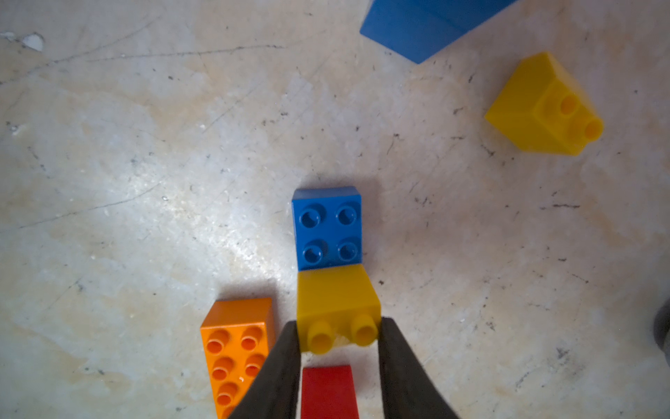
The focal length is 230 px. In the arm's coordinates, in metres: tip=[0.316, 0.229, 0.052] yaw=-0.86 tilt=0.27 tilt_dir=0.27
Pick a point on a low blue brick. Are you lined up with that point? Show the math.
Low blue brick: at (327, 229)
Where the gripper would land: (338, 339)
Gap right in the image ~ -0.002 m
Gap up in the image ~ 0.037 m
Image right, in the arm's axes = (cos(yaw), sin(yaw)) = (cos(-0.86), sin(-0.86)) = (0.652, -0.758)
Image up, in the arm's axes = (-sin(yaw), cos(yaw)) = (0.758, 0.652)
Move = gap right * image right + gap up * image up = -0.002 * (0.652, -0.758) + 0.037 * (0.758, 0.652) = (0.027, 0.026) m
Target = tip + move = (0.316, 0.229) + (0.027, 0.026) = (0.343, 0.255) m
Distance to move = sqrt(0.027**2 + 0.026**2) = 0.037 m
Lined up (within 0.02 m)? 0.037 >= 0.02, so no
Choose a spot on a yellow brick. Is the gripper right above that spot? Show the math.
Yellow brick: at (337, 293)
Where the gripper would land: (338, 339)
Gap right in the image ~ -0.001 m
Gap up in the image ~ 0.018 m
Image right, in the arm's axes = (cos(yaw), sin(yaw)) = (cos(-0.86), sin(-0.86)) = (0.652, -0.758)
Image up, in the arm's axes = (-sin(yaw), cos(yaw)) = (0.758, 0.652)
Move = gap right * image right + gap up * image up = -0.001 * (0.652, -0.758) + 0.018 * (0.758, 0.652) = (0.013, 0.012) m
Target = tip + move = (0.316, 0.229) + (0.013, 0.012) = (0.329, 0.241) m
Distance to move = sqrt(0.013**2 + 0.012**2) = 0.018 m
Lined up (within 0.02 m)? 0.018 < 0.02, so yes
